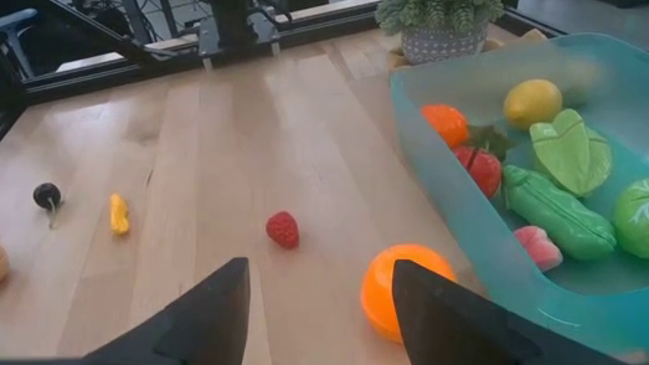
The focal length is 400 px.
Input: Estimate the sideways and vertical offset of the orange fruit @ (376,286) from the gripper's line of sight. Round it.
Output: Roughly 4 cm right and 6 cm down.
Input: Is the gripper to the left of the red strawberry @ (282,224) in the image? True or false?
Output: false
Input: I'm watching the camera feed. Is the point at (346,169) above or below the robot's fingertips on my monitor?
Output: The point at (346,169) appears above the robot's fingertips in the image.
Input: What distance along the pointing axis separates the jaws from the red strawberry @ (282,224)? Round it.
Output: Still 18 cm.
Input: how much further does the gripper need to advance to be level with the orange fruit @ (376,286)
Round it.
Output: 10 cm forward.
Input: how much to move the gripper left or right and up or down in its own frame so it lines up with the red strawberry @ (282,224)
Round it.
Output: It's 2 cm left and 6 cm down in the gripper's frame.
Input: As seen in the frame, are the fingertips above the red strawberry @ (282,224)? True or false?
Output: False.
